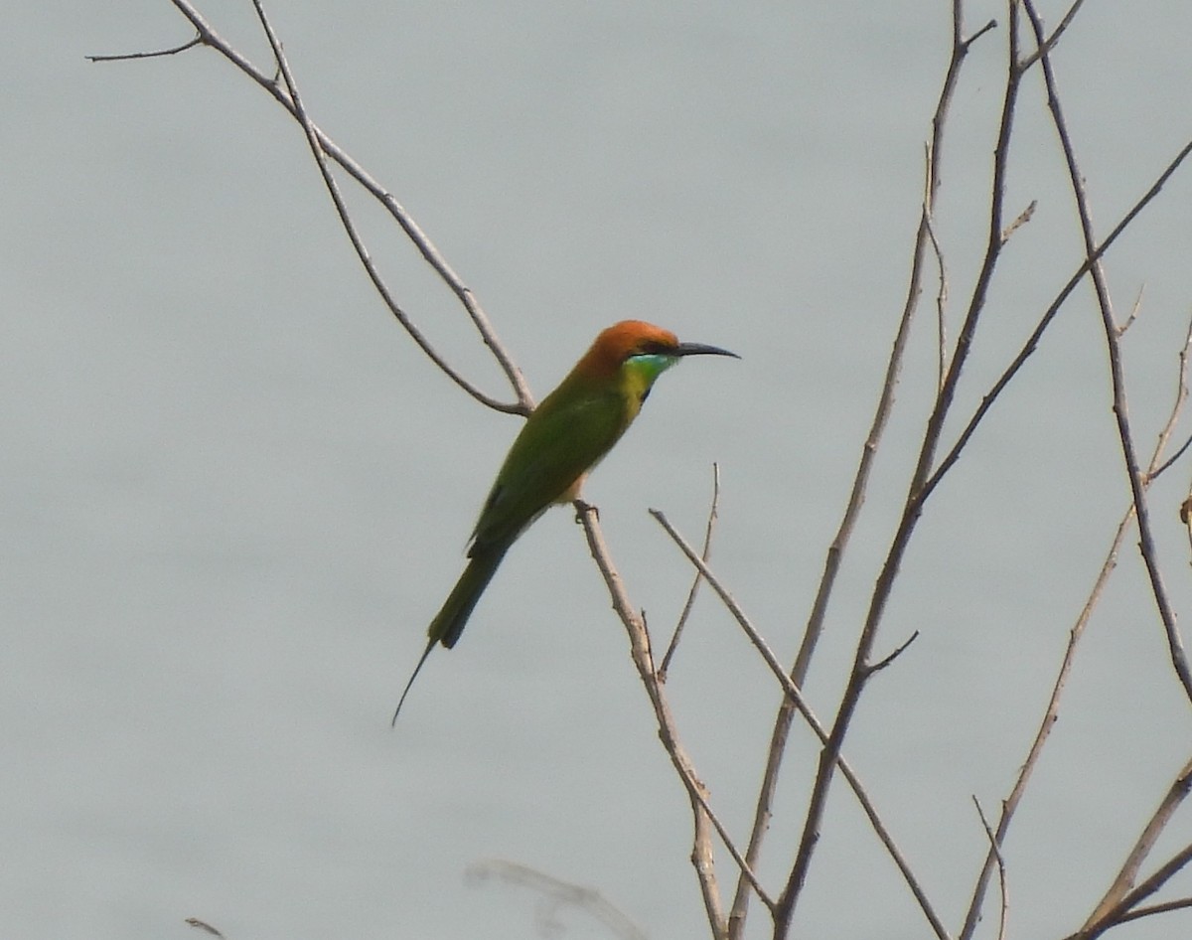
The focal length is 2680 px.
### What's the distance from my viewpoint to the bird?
4.1 ft.

